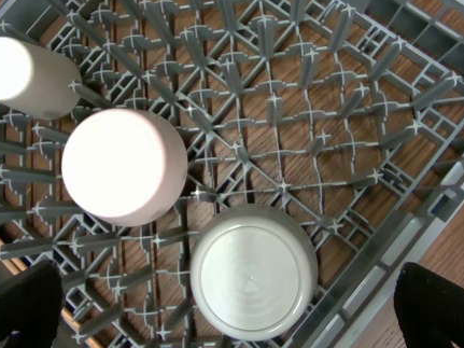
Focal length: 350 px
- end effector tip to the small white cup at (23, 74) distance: 29.6 cm
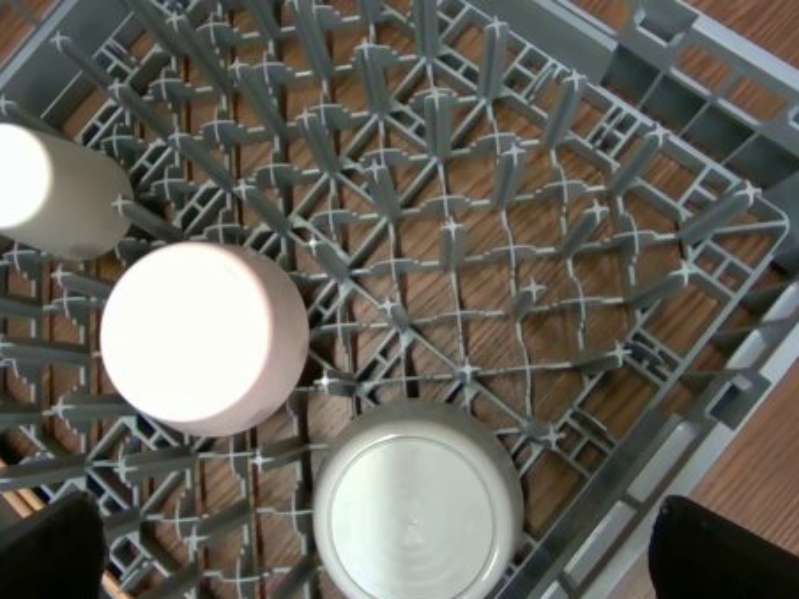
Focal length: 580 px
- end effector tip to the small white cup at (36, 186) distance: 29.4 cm
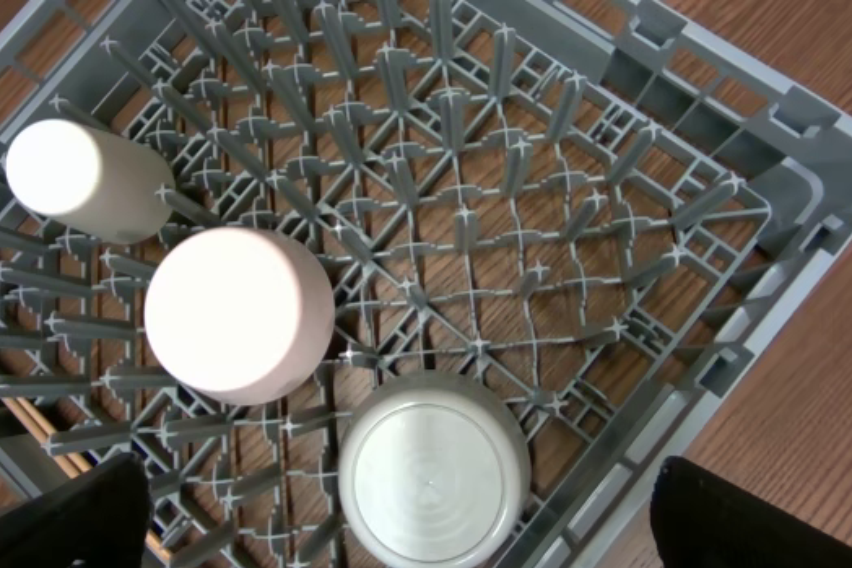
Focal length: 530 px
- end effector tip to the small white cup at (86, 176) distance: 29.7 cm
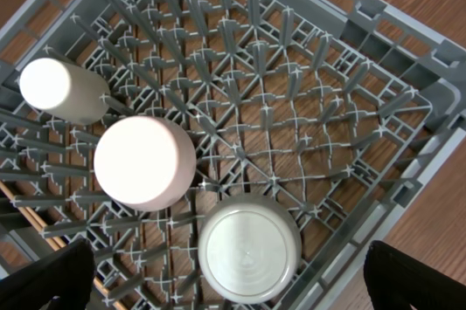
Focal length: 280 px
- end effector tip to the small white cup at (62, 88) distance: 29.7 cm
